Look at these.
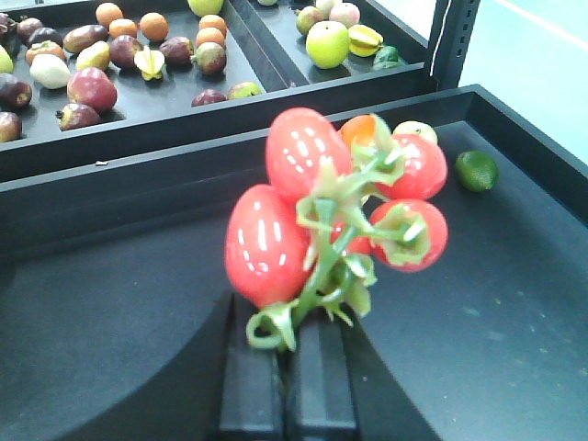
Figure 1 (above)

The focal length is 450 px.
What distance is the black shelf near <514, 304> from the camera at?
64.5 centimeters.
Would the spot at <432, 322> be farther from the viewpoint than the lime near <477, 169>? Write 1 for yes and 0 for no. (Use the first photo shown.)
0
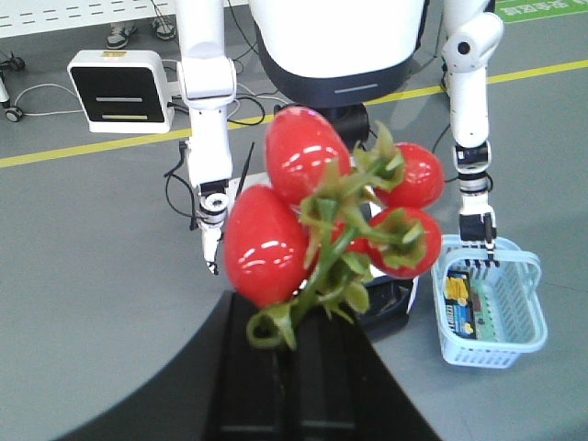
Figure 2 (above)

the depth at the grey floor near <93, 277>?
151.1 centimeters.
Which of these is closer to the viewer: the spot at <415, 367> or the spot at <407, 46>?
The spot at <407, 46>.
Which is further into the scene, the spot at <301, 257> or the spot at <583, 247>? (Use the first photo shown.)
The spot at <583, 247>.
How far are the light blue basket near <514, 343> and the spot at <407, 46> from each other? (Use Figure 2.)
76.0 centimeters.
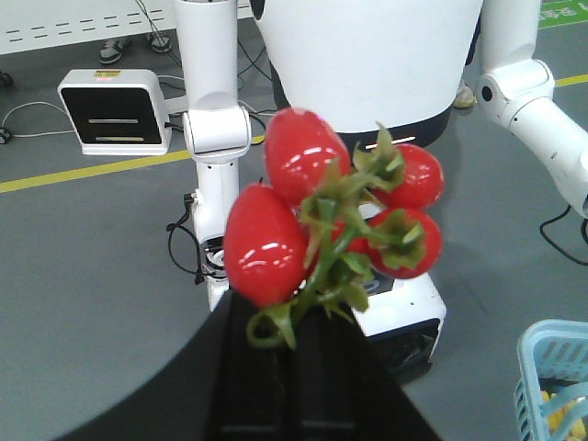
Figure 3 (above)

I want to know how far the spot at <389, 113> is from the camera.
63.2 centimeters.
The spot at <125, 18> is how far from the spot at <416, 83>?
164.1 centimeters.
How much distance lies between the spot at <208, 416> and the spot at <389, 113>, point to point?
60.5 centimeters.
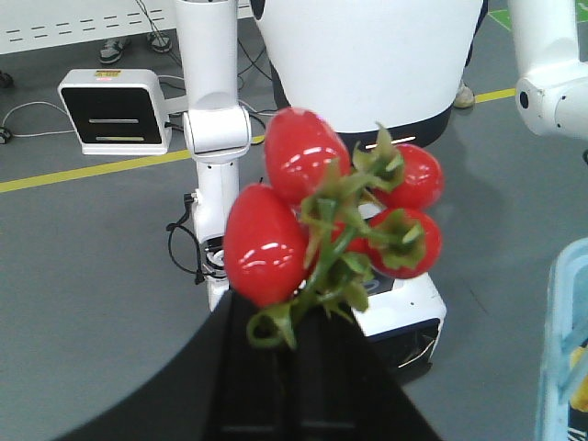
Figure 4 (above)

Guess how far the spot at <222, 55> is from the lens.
62.8 centimeters.
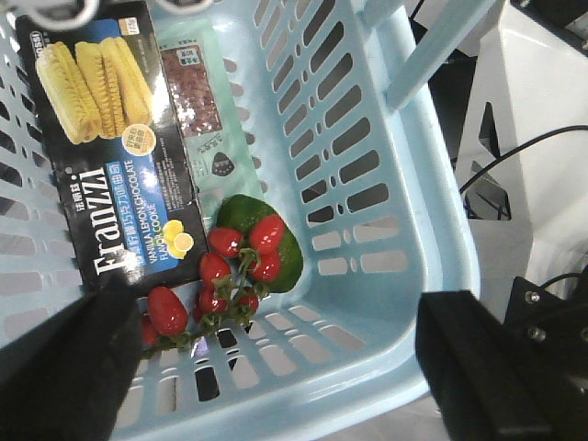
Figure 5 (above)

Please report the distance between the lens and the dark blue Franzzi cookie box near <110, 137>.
32.1 centimeters.
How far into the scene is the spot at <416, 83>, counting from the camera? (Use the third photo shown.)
61.0 centimeters.
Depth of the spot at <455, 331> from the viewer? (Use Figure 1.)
61.8 centimeters.
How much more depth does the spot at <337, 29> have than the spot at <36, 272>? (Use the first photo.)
38.8 centimeters.
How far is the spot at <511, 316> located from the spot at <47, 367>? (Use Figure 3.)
135.2 centimeters.
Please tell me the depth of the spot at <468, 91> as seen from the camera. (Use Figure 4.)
217.5 centimeters.
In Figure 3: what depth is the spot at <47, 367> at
130.7 centimeters.
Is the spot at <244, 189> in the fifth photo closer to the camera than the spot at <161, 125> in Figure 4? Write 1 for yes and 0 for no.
1
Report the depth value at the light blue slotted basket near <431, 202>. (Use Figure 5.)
22.2 centimeters.
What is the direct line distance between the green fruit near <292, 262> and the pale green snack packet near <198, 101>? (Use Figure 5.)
15.0 centimeters.
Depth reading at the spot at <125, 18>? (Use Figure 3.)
189.6 centimeters.
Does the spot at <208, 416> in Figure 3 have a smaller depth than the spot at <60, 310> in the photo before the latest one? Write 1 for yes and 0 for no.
1
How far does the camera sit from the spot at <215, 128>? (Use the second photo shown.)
85.6 centimeters.
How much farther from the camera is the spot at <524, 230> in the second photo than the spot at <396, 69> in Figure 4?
99.8 centimeters.
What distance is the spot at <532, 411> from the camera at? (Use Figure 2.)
112.5 centimeters.
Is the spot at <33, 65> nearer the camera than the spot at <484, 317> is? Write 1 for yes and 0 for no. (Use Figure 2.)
0
